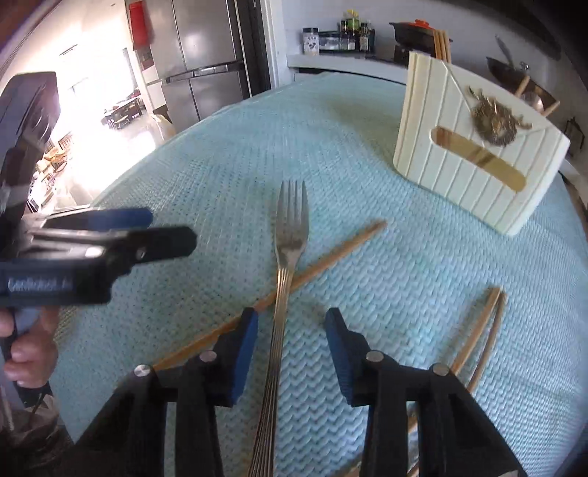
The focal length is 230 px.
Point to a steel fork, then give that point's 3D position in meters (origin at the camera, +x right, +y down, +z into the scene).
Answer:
(290, 228), at (0.000, -0.018, 0.160)

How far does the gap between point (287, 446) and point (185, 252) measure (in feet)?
0.39

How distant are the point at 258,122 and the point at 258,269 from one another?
25.3 centimetres

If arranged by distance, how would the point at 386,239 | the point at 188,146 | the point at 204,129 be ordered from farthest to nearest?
1. the point at 204,129
2. the point at 188,146
3. the point at 386,239

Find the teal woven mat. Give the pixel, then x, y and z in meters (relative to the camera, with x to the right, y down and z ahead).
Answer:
(367, 293), at (0.047, 0.024, 0.132)

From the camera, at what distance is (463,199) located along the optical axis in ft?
0.52

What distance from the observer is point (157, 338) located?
0.12 metres

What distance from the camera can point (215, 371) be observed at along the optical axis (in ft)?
0.23

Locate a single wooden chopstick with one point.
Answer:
(330,257)

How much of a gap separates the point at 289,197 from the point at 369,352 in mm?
136

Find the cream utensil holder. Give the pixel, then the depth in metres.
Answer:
(459, 172), 0.144 metres

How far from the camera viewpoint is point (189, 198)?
0.20 metres

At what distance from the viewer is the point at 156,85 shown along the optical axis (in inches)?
53.61

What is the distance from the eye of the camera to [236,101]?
77.5 centimetres

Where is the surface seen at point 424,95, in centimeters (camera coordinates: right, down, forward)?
(10.6, -12.5, 12.1)

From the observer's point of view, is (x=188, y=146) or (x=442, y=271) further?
(x=188, y=146)

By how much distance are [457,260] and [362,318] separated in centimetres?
9.1

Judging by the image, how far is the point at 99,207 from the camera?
8.71 inches

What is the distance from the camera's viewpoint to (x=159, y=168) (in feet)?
0.82

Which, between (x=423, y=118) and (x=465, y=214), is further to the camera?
(x=465, y=214)

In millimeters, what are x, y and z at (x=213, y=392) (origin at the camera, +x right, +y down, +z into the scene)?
(-26, 47, 63)
